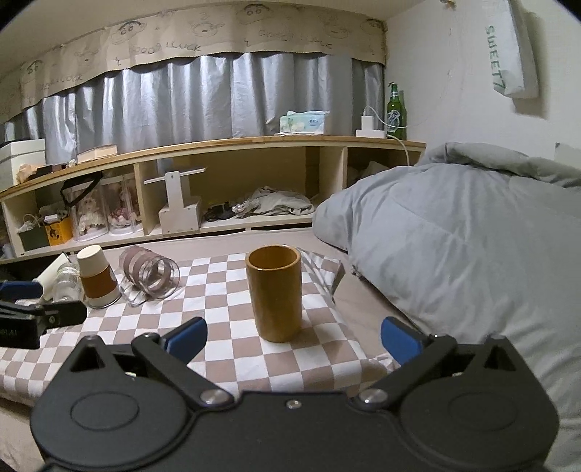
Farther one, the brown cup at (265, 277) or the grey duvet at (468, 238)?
the grey duvet

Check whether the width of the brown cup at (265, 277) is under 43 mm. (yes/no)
no

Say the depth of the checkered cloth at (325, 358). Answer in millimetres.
334 mm

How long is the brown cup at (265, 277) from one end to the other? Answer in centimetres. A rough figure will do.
13 cm

